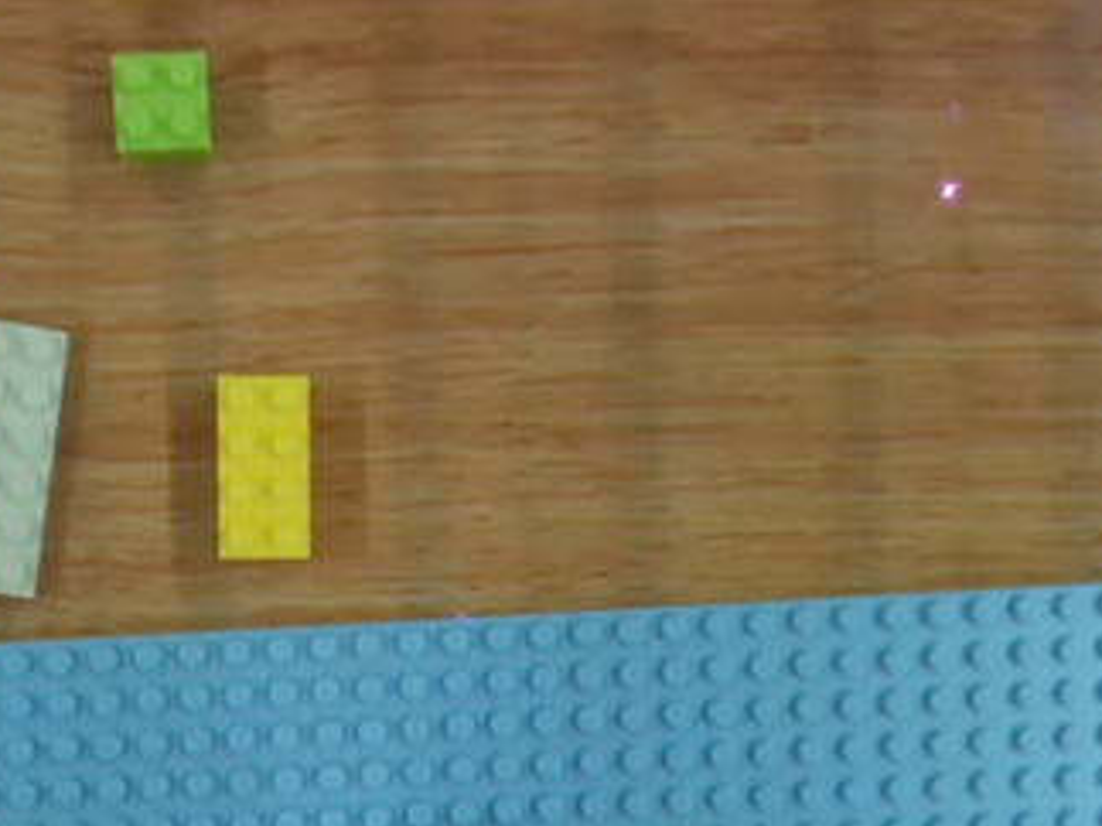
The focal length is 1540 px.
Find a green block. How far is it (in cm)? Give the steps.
Position in the image: (165, 87)
Edge pixels: (114, 105), (209, 105)
Apparent size = 209 − 114 = 95 px
True size ≈ 1.6 cm
Distance = focal length × true size / apparent size = 1540 × 1.6 / 95 = 25.9 cm
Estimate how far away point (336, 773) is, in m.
0.280
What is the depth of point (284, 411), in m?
0.267
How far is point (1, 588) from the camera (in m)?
0.274
